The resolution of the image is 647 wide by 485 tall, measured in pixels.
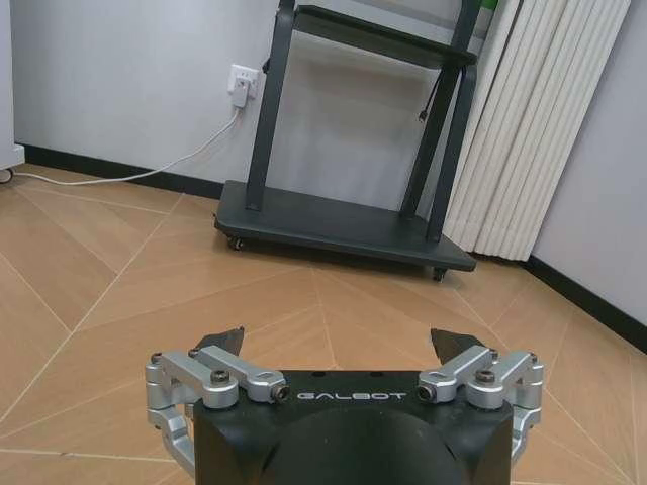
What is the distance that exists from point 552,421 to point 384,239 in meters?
0.563

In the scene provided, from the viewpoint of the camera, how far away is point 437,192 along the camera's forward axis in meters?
1.138

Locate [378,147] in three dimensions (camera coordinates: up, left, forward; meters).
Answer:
(0.339, -0.209, 1.374)

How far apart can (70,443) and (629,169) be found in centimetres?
142.0

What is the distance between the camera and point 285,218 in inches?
41.39

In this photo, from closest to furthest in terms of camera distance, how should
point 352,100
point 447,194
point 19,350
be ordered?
point 19,350 → point 447,194 → point 352,100

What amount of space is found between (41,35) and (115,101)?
249 millimetres

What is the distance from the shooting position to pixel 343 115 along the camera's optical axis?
4.345ft

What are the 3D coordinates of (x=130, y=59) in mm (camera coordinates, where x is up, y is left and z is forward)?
(565, 570, 1198)

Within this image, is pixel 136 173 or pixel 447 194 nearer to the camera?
pixel 447 194

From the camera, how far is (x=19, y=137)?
124.2cm

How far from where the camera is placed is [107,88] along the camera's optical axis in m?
1.220

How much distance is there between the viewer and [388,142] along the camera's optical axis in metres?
1.374

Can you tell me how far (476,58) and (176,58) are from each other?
2.866 feet

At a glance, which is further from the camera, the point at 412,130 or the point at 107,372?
the point at 412,130

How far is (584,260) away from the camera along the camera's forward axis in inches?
48.14

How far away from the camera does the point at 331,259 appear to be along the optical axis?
3.595 feet

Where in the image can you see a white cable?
[155, 172]
